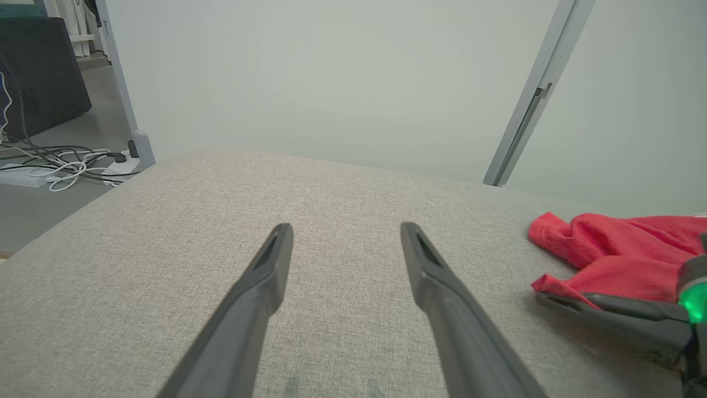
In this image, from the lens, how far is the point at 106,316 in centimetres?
17.8

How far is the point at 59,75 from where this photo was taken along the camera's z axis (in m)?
1.081

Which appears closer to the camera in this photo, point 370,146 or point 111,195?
point 111,195

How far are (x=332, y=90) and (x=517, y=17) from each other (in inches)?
16.15

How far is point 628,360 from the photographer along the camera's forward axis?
0.183m

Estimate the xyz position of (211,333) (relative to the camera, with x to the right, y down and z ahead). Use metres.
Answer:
(-0.032, 0.032, 0.061)

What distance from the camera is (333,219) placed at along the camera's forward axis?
0.286 m

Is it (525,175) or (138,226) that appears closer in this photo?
(138,226)

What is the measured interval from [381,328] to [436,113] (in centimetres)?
56.8

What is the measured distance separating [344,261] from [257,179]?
0.592 feet

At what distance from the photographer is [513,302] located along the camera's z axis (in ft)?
0.713

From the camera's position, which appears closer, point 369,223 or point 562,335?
point 562,335

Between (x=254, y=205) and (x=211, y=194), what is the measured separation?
2.31 inches

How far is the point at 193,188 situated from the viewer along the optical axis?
322mm

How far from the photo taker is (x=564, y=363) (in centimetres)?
18.0

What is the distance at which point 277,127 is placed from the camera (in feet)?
2.344

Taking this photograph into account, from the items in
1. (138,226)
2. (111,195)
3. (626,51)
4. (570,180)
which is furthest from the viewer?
(570,180)

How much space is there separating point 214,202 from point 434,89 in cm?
52.8

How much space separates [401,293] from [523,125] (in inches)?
24.33

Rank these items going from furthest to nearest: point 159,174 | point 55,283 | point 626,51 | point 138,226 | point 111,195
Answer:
1. point 626,51
2. point 159,174
3. point 111,195
4. point 138,226
5. point 55,283

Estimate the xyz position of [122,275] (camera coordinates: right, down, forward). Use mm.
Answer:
(-178, 64, 207)

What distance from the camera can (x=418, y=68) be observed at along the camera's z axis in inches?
23.78

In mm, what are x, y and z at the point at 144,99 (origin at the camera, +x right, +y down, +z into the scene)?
(-551, -249, 712)
